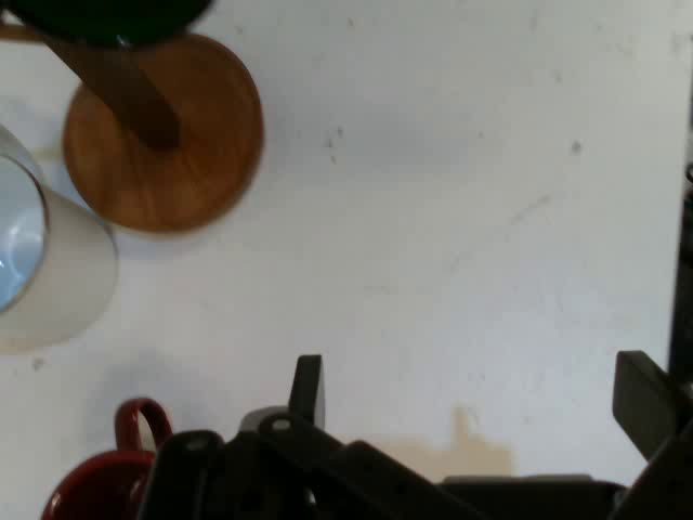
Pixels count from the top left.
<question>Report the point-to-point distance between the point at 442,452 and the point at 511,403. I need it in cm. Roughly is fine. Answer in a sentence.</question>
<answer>Going straight from the point at 442,452 to the point at 511,403 covers 5 cm.</answer>
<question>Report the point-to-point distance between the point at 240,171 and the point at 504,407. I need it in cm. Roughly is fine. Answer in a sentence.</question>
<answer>Going straight from the point at 240,171 to the point at 504,407 covers 23 cm.</answer>
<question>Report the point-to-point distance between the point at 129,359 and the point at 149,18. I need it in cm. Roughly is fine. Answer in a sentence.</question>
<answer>Going straight from the point at 129,359 to the point at 149,18 covers 25 cm.</answer>
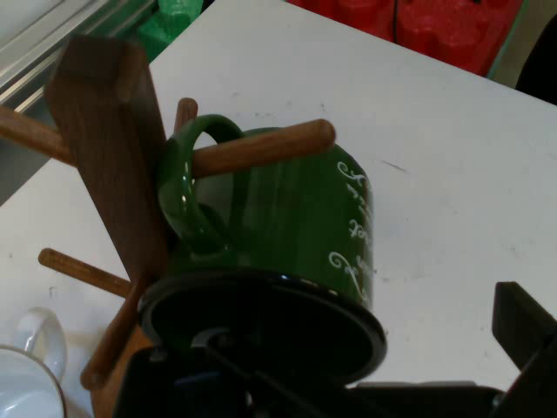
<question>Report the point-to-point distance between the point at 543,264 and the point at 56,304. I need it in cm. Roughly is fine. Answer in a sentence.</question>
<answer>Going straight from the point at 543,264 to the point at 56,304 covers 41 cm.</answer>
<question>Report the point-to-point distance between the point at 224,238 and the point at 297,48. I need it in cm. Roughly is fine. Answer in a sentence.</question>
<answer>Going straight from the point at 224,238 to the point at 297,48 covers 48 cm.</answer>
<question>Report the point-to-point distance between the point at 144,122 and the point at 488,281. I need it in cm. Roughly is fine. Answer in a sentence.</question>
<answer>Going straight from the point at 144,122 to the point at 488,281 covers 38 cm.</answer>
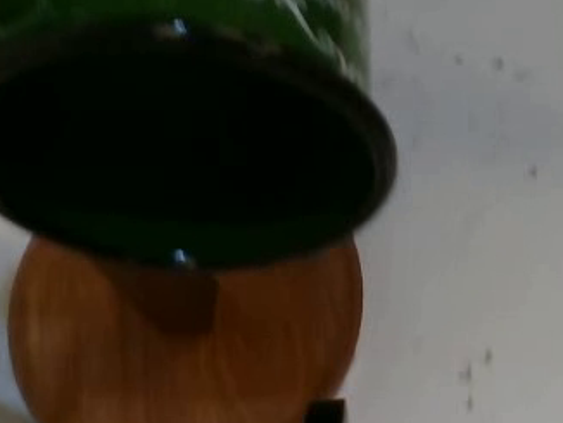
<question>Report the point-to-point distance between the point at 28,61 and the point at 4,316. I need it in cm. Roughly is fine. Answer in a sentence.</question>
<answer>Going straight from the point at 28,61 to the point at 4,316 covers 29 cm.</answer>
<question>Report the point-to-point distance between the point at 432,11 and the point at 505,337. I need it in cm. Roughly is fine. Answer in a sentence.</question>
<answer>Going straight from the point at 432,11 to the point at 505,337 covers 16 cm.</answer>
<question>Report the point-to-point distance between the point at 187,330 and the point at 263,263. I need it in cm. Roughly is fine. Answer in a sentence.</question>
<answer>Going straight from the point at 187,330 to the point at 263,263 covers 18 cm.</answer>
